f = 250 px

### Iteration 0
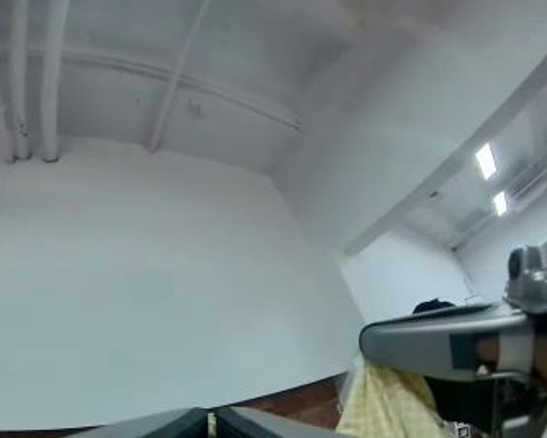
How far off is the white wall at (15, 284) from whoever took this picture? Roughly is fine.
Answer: Maybe 0.58 m.
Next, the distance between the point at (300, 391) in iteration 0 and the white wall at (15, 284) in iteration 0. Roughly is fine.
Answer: Around 1.46 m, point to point.

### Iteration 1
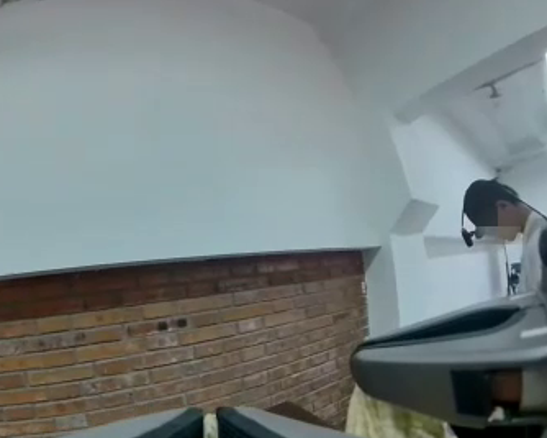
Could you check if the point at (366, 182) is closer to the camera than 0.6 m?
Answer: No.
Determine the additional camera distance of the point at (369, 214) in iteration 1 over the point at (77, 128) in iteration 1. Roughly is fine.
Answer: It's 0.70 m farther away.
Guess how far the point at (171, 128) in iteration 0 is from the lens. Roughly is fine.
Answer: 1.62 m or so.
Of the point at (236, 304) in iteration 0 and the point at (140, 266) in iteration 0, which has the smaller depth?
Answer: The point at (140, 266) in iteration 0 sits closer.
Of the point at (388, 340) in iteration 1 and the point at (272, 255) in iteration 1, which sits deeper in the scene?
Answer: It would be the point at (272, 255) in iteration 1.
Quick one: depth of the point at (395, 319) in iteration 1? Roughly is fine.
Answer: Close to 1.22 m.
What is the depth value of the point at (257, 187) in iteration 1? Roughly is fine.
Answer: It's 0.98 m away.
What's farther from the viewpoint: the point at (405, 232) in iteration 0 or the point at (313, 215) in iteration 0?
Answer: That's the point at (405, 232) in iteration 0.
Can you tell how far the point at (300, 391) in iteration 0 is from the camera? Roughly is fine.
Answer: Close to 1.14 m.
